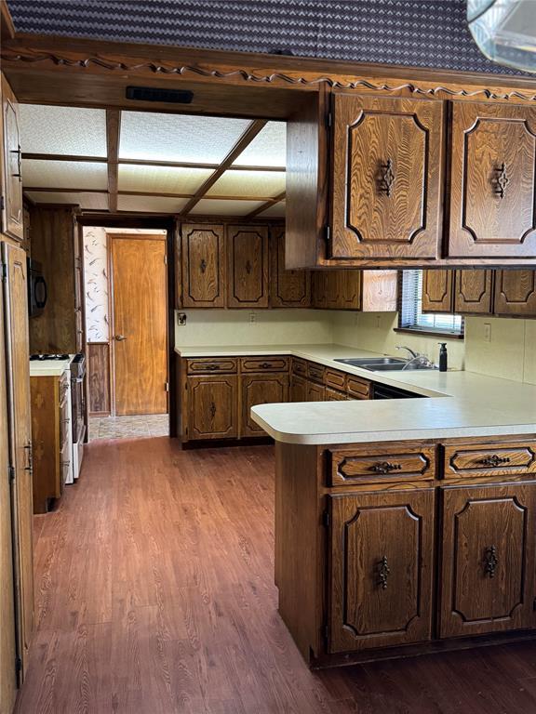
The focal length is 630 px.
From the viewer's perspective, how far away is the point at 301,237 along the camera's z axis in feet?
8.16

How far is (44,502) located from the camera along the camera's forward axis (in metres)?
4.16

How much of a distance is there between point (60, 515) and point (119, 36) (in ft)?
10.1

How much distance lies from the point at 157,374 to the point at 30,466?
542 cm

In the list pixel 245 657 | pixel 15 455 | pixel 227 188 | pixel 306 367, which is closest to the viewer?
pixel 15 455

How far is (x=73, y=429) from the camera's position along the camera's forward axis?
15.9ft

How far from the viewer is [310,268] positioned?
2428 mm

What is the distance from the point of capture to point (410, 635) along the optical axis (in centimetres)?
246

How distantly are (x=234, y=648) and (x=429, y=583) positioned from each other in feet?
2.73

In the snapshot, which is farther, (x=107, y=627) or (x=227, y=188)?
(x=227, y=188)

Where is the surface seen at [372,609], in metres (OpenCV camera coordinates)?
(0.40, 0.97, 2.40)

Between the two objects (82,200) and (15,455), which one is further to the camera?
(82,200)

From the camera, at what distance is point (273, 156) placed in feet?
11.3

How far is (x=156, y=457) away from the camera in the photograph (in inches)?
222

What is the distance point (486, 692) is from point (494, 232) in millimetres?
1727

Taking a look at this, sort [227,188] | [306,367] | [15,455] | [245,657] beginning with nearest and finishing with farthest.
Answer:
[15,455] < [245,657] < [227,188] < [306,367]

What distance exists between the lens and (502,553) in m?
2.51

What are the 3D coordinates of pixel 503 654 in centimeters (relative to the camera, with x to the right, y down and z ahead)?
(95, 120, 252)

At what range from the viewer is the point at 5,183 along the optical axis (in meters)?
1.93

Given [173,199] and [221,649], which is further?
[173,199]

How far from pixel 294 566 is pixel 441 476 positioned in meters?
0.71

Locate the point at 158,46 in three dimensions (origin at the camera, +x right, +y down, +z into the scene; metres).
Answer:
(-0.36, -1.01, 2.05)

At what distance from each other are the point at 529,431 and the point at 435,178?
3.45 feet
